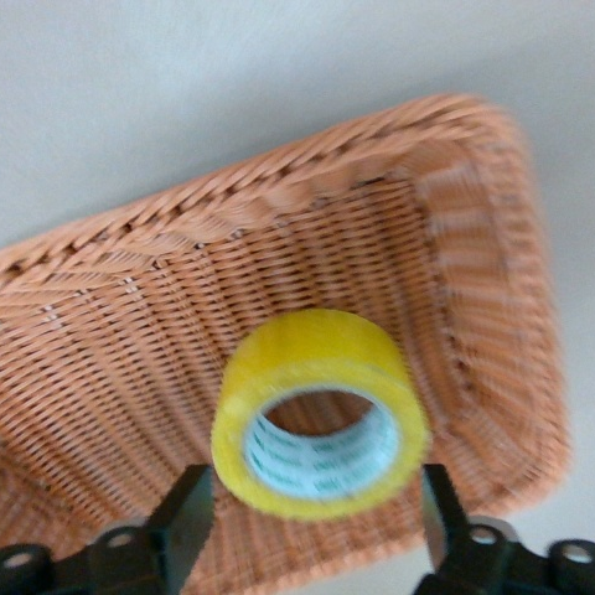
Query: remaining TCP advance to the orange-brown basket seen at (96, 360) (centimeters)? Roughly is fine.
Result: 10 centimeters
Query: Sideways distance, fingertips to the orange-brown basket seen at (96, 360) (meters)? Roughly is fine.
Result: left by 0.13 meters
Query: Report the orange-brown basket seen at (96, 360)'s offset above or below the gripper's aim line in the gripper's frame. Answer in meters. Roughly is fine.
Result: up by 0.02 meters
